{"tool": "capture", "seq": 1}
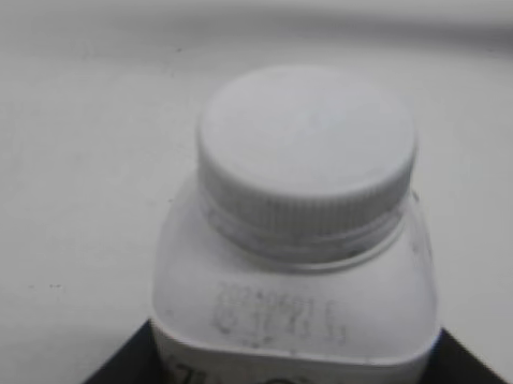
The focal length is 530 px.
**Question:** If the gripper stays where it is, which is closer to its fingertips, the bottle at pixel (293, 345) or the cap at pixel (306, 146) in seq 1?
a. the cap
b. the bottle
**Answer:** b. the bottle

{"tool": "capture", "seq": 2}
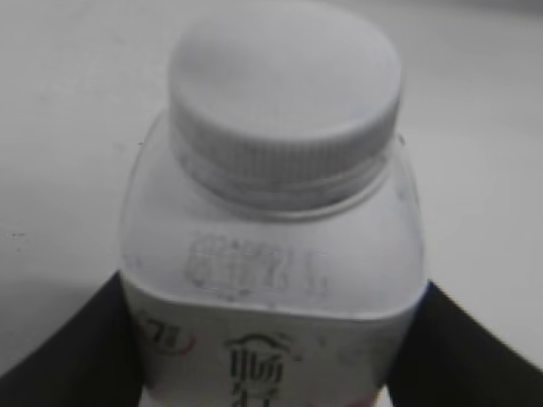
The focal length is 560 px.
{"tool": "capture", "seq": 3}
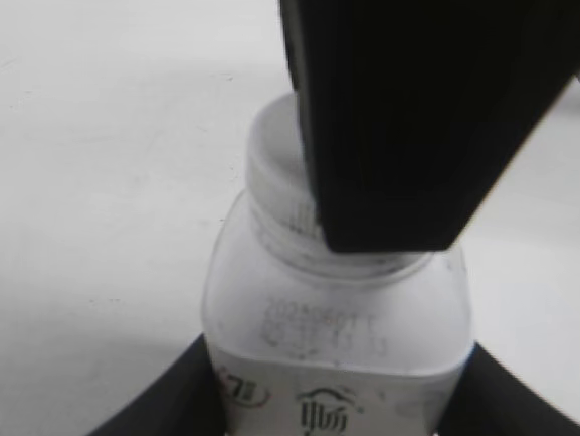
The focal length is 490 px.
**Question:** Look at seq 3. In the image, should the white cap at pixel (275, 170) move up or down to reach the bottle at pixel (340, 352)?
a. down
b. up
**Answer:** a. down

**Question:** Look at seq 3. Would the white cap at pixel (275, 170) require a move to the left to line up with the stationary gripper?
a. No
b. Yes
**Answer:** a. No

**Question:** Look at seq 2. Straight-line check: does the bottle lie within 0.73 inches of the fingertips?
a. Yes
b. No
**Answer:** b. No

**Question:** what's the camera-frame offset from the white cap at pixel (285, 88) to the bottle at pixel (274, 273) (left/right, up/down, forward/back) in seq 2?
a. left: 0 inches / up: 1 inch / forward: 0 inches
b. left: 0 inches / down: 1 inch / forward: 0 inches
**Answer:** b. left: 0 inches / down: 1 inch / forward: 0 inches

